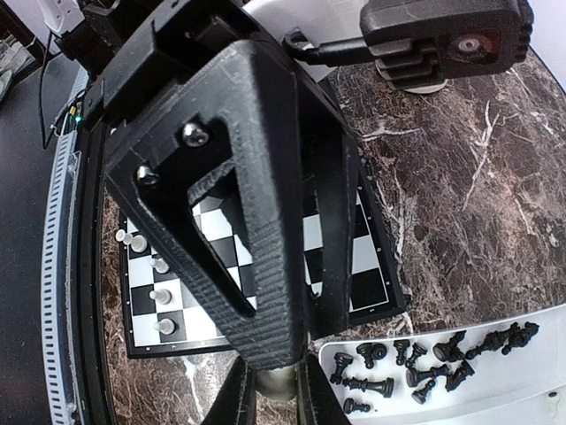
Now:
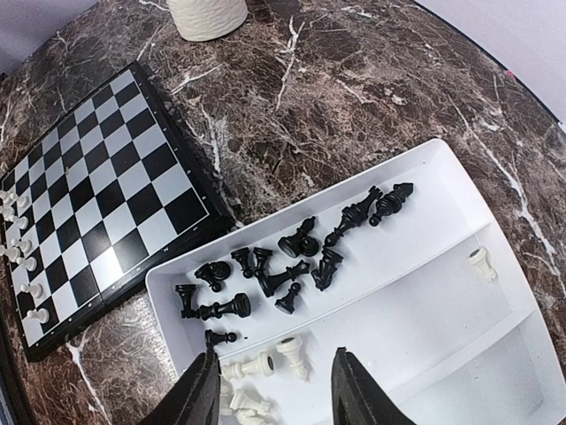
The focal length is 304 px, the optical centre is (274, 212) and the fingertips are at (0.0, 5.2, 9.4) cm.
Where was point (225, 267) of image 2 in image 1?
[384, 351]
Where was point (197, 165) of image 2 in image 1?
[386, 243]
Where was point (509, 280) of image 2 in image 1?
out of view
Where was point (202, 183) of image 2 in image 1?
[389, 268]
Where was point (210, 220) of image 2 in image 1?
[387, 307]
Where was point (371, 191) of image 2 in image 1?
[512, 326]
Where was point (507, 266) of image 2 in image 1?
out of view
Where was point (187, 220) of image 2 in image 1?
[366, 298]
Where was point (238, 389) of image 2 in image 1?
out of view
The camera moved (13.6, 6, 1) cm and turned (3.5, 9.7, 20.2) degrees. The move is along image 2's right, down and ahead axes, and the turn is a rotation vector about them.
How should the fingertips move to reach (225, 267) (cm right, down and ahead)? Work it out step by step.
Match in image 1: (384, 351)
Lens distortion: too large to triangulate
Estimated depth: about 24.1 cm
Right of the camera = (x - centre x) * depth / focal length = (225 - 274) * 24.1 / 304 = -3.9 cm
Down from the camera = (y - centre y) * depth / focal length = (267 - 212) * 24.1 / 304 = 4.4 cm
From the fingertips = (right, down, depth) - fingertips = (-3.9, 4.4, 24.1) - (0.0, 5.2, 9.4) = (-3.9, -0.8, 14.7) cm
Between the fingers? no
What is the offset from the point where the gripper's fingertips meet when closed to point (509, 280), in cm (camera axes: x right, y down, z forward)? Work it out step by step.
Match in image 1: out of view, so can't triangulate
Estimated depth: about 19.0 cm
Right of the camera: about 19.0 cm
Down from the camera: about 5.4 cm
From the fingertips = (right, down, depth) - fingertips = (19.0, 5.4, 19.0) - (0.0, 5.2, 9.4) = (19.0, 0.2, 9.6) cm
Between the fingers? no
